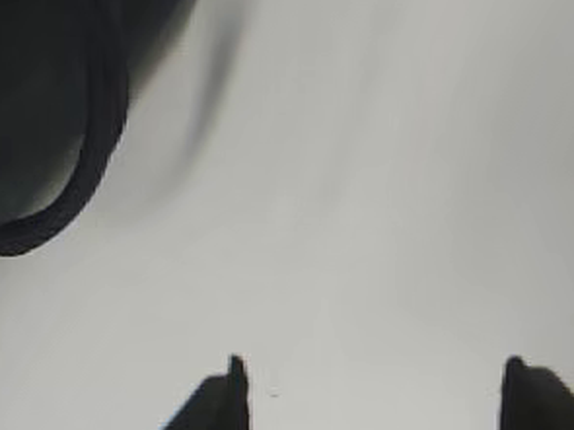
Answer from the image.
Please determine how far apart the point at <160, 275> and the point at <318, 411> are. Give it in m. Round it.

0.10 m

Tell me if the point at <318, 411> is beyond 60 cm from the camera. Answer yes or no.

No

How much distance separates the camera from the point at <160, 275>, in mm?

447 mm

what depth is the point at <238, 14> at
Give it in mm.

460 mm

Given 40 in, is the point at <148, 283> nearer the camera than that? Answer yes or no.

Yes

